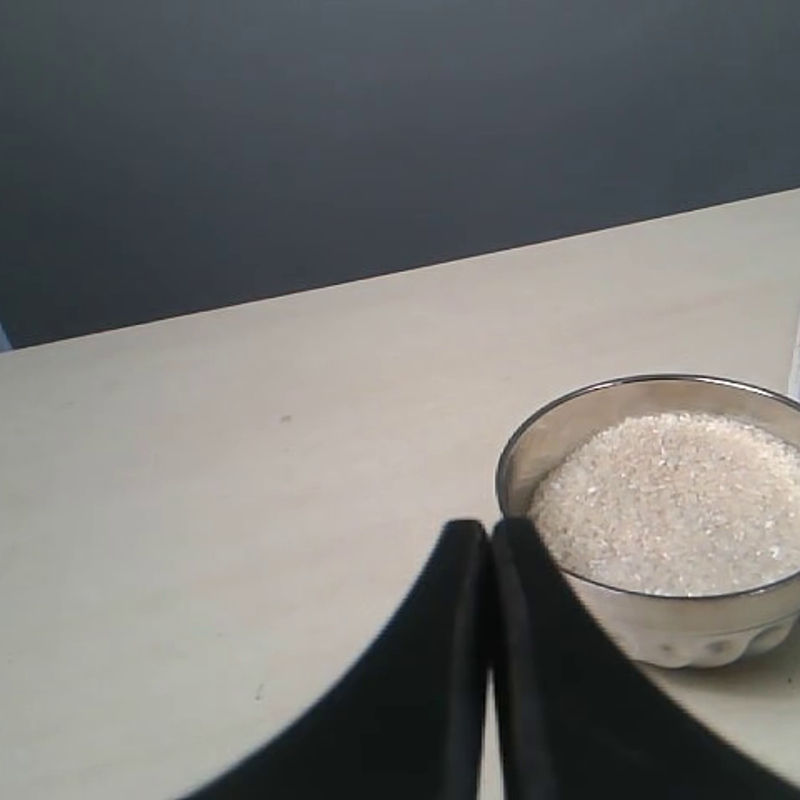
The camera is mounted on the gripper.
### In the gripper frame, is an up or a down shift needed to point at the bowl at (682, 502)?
Down.

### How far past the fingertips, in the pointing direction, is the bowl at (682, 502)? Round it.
About 9 in.

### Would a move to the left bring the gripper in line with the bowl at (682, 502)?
Nope.

